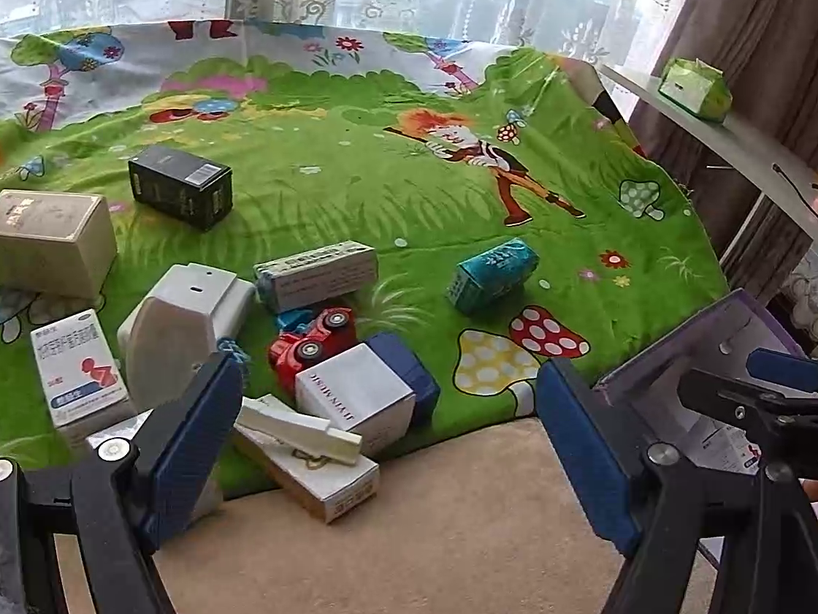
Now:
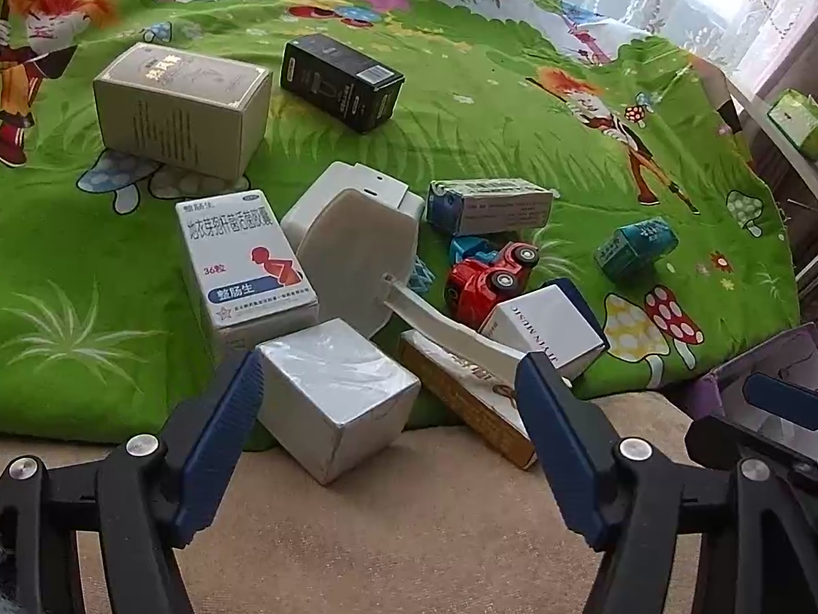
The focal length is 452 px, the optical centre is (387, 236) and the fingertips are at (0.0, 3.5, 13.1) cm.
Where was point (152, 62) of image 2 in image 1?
[11, 208]
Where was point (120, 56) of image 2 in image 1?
out of view
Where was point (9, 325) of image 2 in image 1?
out of view
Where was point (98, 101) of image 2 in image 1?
out of view
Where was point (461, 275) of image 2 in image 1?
[276, 350]
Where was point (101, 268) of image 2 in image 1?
out of view
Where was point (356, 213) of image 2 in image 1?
[162, 316]
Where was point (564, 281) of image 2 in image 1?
[388, 333]
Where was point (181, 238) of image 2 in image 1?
[35, 360]
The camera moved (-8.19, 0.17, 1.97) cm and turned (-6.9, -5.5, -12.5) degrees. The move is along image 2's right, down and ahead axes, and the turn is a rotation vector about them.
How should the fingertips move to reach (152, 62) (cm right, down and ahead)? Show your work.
In image 1: (11, 208)
Lens distortion: too large to triangulate
Estimated depth ≈ 22.3 cm
Right of the camera ≈ -13.7 cm
Down from the camera ≈ -10.1 cm
Offset = (right, down, depth) − fingertips = (-13.7, -10.1, 22.3) − (0.0, 3.5, 13.1) = (-13.7, -13.6, 9.2) cm
Would closing now pinch that exact spot? no
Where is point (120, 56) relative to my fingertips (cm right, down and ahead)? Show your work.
In image 1: out of view, so can't triangulate
Estimated depth ≈ 22.0 cm
Right of the camera ≈ -15.9 cm
Down from the camera ≈ -10.7 cm
Offset = (right, down, depth) − fingertips = (-15.9, -10.7, 22.0) − (0.0, 3.5, 13.1) = (-15.9, -14.2, 8.9) cm
Would closing now pinch that exact spot? no
